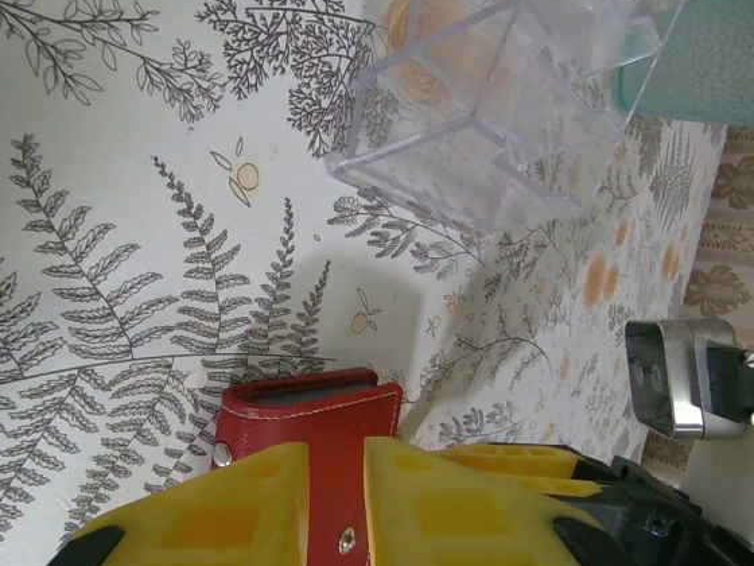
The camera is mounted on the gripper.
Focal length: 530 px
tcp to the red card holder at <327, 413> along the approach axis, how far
Along where the gripper points, the separation between its tips and the red card holder at <327, 413> is 5.8 cm.

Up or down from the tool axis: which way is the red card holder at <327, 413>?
In the end effector's frame, the vertical direction toward the red card holder at <327, 413> is down.

